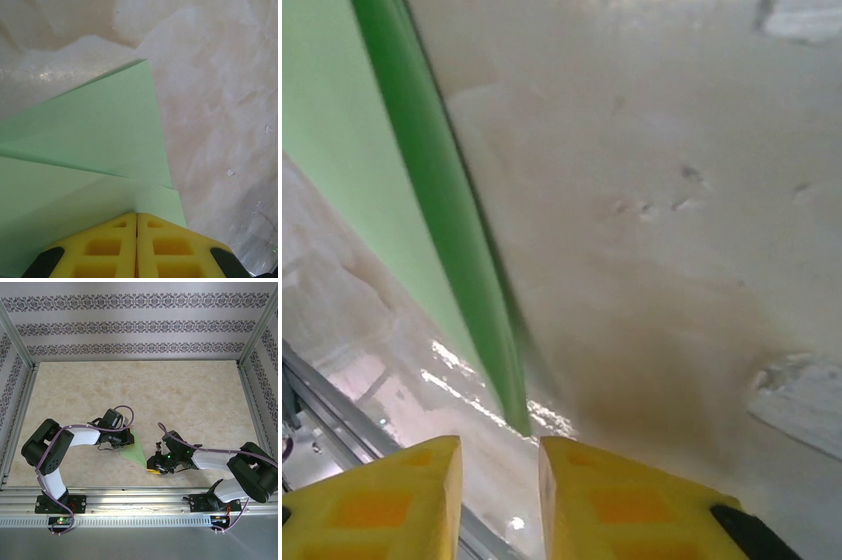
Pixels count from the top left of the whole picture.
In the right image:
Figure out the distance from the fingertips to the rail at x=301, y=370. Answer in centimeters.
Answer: The rail at x=301, y=370 is 21 cm away.
